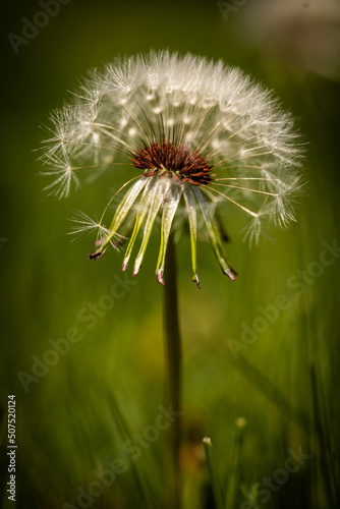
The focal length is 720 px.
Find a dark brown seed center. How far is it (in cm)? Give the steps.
Pixel: (173, 162)
Opposite edges: (133, 153), (210, 171)
Span in the image = sqrt((210 - 133)^2 + (171 - 153)^2) = 79 px
Real span ≈ 1.3 cm
Depth = focal length * real span / span in the image = 720 * 1.3 / 79 = 11.8 cm
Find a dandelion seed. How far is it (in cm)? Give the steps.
Pixel: (177, 151)
Opposite edges: (51, 128), (297, 173)
Span in the image = sqrt((297 - 51)^2 + (173 - 128)^2) = 250 px
Real span ≈ 4.5 cm
Depth = focal length * real span / span in the image = 720 * 4.5 / 250 = 13.0 cm
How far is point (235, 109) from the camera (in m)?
0.129
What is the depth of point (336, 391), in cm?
14.0
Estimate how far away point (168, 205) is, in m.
0.114
